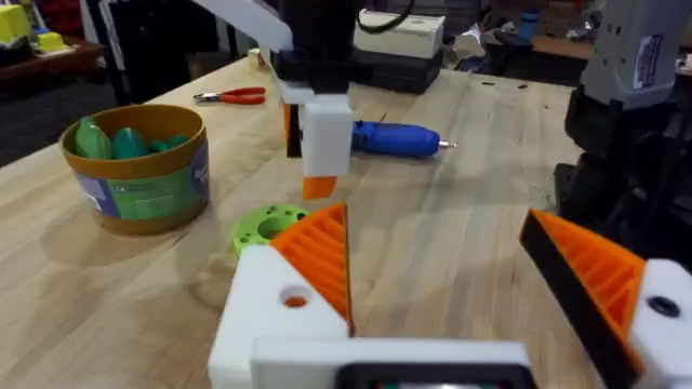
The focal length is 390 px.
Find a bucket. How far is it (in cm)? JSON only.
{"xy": [145, 190], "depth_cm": 38.6}
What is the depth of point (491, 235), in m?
0.44
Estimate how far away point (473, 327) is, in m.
0.34
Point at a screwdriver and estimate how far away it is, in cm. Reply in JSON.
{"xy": [395, 139], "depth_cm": 55.6}
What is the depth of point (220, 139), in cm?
61.5
